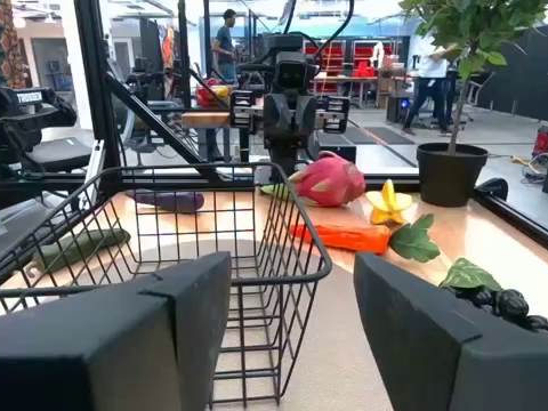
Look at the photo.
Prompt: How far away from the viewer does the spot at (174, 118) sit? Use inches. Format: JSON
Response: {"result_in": 81.5}

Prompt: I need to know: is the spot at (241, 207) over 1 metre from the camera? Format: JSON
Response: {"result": false}

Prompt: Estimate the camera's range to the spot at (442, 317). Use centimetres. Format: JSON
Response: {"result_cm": 6.7}

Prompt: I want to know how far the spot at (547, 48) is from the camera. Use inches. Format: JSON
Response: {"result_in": 158.7}

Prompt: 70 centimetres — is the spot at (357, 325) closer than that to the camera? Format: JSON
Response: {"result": true}

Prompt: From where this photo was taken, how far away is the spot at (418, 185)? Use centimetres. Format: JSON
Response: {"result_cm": 78.2}

